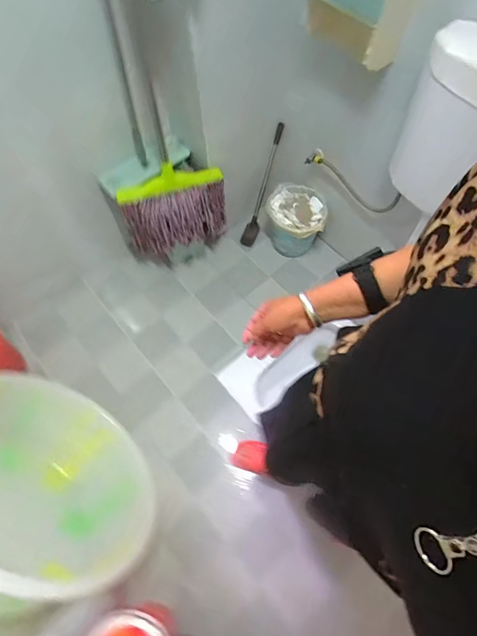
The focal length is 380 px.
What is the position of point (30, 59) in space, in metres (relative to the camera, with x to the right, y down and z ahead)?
(-0.623, -0.778, 1.107)

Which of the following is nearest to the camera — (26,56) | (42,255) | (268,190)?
(26,56)

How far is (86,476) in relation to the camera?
1292 millimetres

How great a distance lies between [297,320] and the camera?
21.11 inches

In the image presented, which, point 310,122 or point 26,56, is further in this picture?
point 310,122

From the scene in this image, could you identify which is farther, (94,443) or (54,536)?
(94,443)

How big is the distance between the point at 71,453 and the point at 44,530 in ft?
0.706

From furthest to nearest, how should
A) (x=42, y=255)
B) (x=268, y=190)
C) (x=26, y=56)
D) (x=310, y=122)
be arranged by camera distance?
(x=268, y=190), (x=42, y=255), (x=310, y=122), (x=26, y=56)

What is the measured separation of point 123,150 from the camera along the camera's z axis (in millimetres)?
1347

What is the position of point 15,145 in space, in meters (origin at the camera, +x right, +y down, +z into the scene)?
(-0.755, -0.591, 1.273)

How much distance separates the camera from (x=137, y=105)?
4.018ft

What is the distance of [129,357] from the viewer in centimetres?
155.7

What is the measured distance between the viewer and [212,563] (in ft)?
4.038

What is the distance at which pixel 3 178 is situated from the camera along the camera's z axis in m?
1.317

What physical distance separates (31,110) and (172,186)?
1.635 feet

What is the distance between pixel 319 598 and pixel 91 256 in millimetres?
1445

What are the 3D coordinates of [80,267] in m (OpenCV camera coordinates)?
(-0.652, -0.216, 1.576)

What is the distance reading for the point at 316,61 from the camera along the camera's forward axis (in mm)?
1079

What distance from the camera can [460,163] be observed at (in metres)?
0.895

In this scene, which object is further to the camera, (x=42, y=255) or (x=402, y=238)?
(x=42, y=255)

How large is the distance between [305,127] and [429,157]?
0.606 m

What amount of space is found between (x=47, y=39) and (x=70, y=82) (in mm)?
122

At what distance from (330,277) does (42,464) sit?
1.331 meters
